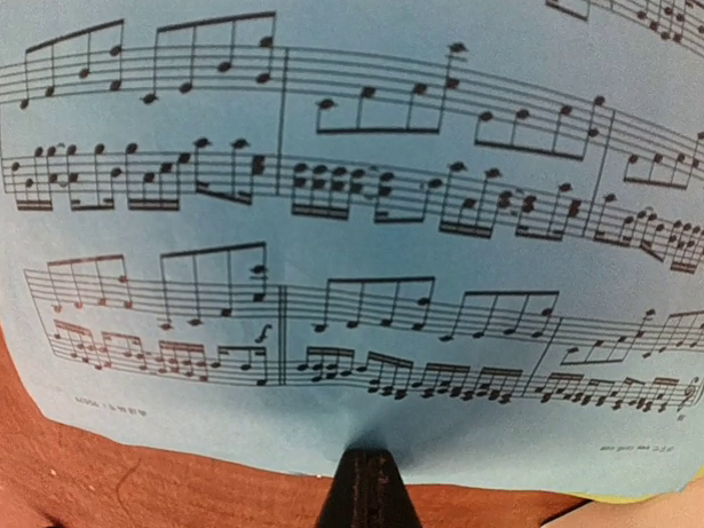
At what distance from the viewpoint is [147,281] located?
67mm

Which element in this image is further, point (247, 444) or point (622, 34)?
point (247, 444)

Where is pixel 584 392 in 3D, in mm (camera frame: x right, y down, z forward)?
(55, 31, 78)

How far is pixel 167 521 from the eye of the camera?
0.405 feet

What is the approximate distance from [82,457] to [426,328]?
131 millimetres

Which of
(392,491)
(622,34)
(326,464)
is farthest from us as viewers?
(326,464)

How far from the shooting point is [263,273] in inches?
2.59

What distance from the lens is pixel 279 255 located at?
0.211 feet

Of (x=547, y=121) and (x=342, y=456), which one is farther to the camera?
(x=342, y=456)

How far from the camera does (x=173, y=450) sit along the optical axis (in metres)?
0.094

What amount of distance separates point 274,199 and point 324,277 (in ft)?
0.052

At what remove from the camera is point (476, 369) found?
7.5 cm

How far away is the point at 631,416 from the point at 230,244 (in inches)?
4.25

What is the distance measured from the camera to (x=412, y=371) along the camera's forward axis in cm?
7.5

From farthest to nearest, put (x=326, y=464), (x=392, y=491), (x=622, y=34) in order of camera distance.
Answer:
(x=326, y=464) > (x=392, y=491) > (x=622, y=34)

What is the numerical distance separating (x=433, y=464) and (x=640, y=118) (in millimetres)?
92

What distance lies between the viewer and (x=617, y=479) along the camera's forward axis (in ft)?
0.313

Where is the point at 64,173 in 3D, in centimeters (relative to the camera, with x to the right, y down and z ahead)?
(-5.3, -1.6, 5.7)

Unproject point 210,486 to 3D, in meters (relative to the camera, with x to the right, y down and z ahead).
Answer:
(-0.045, 0.070, 0.104)

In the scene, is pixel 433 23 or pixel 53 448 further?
pixel 53 448

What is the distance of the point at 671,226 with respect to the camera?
0.058 m

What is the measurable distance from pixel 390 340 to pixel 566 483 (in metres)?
0.086

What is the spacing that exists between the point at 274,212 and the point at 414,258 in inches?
0.95
